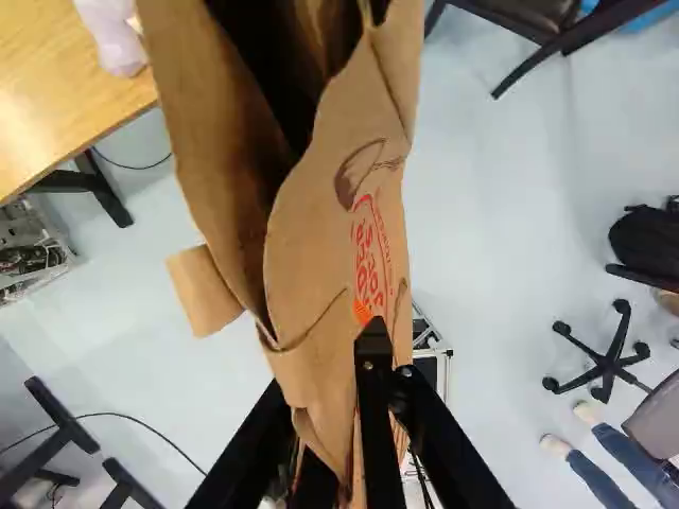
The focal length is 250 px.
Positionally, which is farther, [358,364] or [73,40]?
[73,40]

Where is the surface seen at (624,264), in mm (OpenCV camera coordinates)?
(1477, -5, 1321)

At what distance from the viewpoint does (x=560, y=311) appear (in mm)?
1423

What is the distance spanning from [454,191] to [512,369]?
112.3cm

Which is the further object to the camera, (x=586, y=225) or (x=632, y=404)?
(x=632, y=404)

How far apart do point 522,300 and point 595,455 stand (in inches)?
56.98

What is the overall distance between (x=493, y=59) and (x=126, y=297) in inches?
83.16

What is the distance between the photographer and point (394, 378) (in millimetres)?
127

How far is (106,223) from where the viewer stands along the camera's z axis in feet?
3.945

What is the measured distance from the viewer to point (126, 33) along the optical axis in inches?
16.15

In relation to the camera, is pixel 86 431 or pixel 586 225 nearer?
pixel 586 225

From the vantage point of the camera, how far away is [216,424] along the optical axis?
5.031ft

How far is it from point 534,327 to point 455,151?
3.548 feet

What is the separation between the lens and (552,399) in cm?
157.6

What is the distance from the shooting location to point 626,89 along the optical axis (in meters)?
1.139

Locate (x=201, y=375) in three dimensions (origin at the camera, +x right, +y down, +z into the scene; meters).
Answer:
(-0.849, 0.635, 1.443)

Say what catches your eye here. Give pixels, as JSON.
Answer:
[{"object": "open bag", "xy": [330, 232]}]

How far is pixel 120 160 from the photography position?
1.133 m
